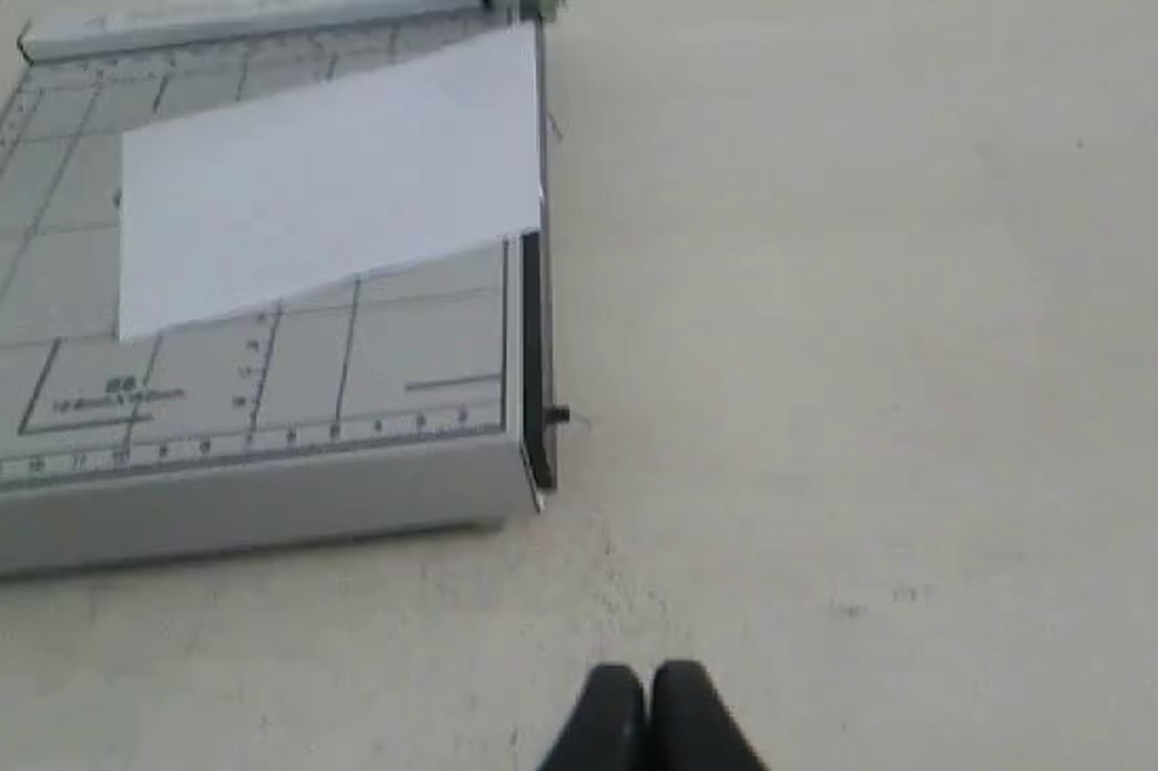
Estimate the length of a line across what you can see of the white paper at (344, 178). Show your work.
Physical span ≈ 12.4 cm
Edge pixels: (121, 240), (537, 125)
Span in pixels = sqrt((537 - 121)^2 + (240 - 125)^2) = 432 px
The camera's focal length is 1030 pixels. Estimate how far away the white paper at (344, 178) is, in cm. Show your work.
Distance = focal length * physical span / span in pixels = 1030 * 12.4 / 432 = 29.6 cm
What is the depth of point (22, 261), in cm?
29.6
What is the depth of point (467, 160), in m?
0.308
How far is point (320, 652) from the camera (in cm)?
24.8
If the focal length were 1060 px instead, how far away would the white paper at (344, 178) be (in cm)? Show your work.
Distance = focal length * physical span / span in pixels = 1060 * 12.4 / 432 = 30.4 cm
